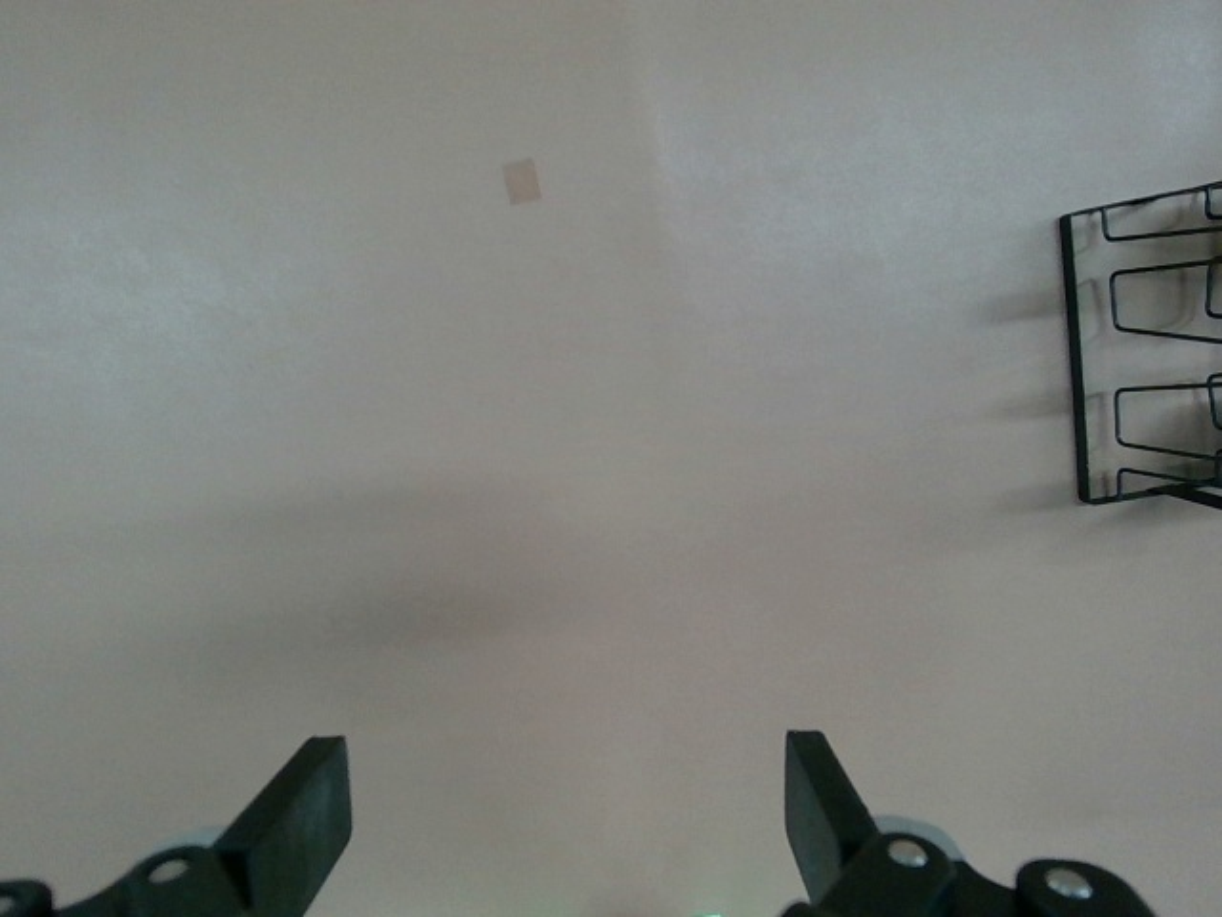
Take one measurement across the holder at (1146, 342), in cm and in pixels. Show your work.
Actual span: about 22.8 cm
Opposite edges: (1139, 199), (1139, 497)
Span in pixels = 497 - 199 = 298 px
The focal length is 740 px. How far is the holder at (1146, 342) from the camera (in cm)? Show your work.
Depth = focal length * actual span / span in pixels = 740 * 22.8 / 298 = 56.6 cm
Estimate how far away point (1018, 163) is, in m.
0.544
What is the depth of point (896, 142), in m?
0.542
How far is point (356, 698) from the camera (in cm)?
61.9
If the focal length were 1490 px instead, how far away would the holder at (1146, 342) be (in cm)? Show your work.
Depth = focal length * actual span / span in pixels = 1490 * 22.8 / 298 = 114.0 cm
